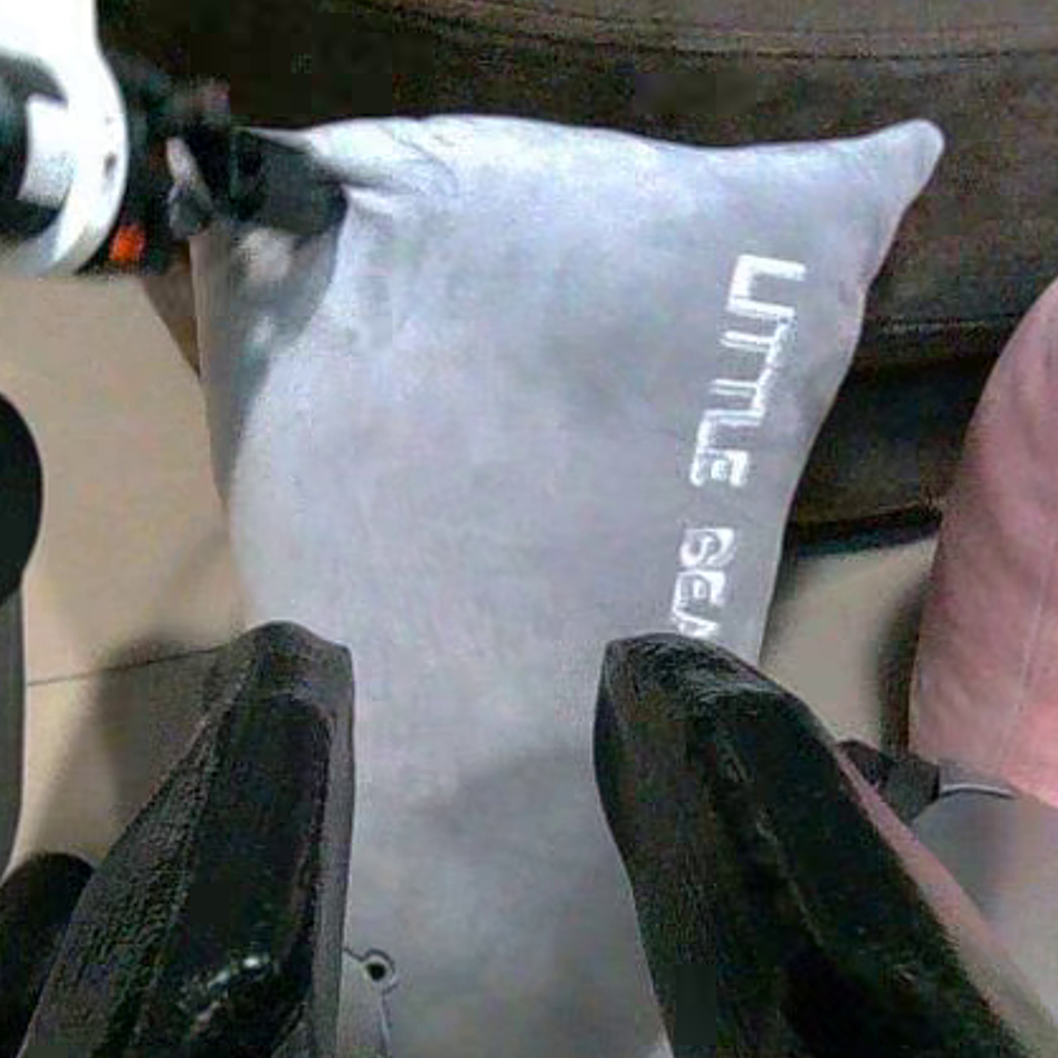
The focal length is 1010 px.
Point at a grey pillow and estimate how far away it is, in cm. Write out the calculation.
Position in the image: (520, 408)
Endpoints: (219, 475), (761, 633)
Apparent size = √((761 - 219)² + (633 - 475)²) = 565 px
Real size ≈ 20.8 cm
Depth = focal length × real size / apparent size = 1010 × 20.8 / 565 = 37.2 cm
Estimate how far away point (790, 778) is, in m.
0.069
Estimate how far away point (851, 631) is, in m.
0.609
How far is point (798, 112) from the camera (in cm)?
34.5
